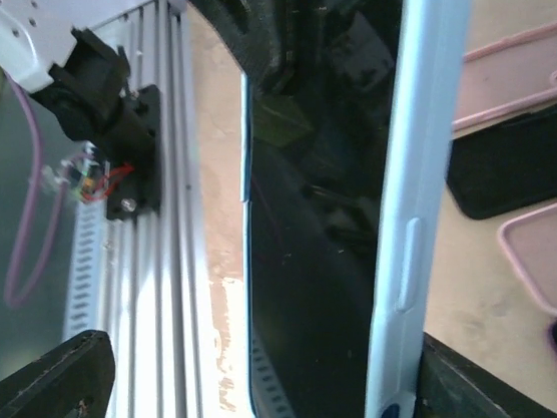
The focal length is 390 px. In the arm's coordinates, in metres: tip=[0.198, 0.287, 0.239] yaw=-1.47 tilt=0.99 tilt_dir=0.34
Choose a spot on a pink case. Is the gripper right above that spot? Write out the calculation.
Pink case: pixel (519, 74)
Spot straight below the gripper: (361, 403)
Offset right in the image ≈ 0.174 m
Offset up in the image ≈ 0.270 m
Image right, in the arm's axes = (cos(yaw), sin(yaw)) = (cos(-1.47), sin(-1.47)) = (0.101, -0.995)
Image up, in the arm's axes = (-sin(yaw), cos(yaw)) = (0.995, 0.101)
Move = offset right × image right + offset up × image up = 0.174 × (0.101, -0.995) + 0.270 × (0.995, 0.101) = (0.286, -0.146) m
New position = tip + move = (0.198, 0.287) + (0.286, -0.146) = (0.484, 0.141) m
Length of the move = √(0.286² + (-0.146)²) = 0.321 m
Lined up (within 0.02 m)? 0.321 ≥ 0.02, so no
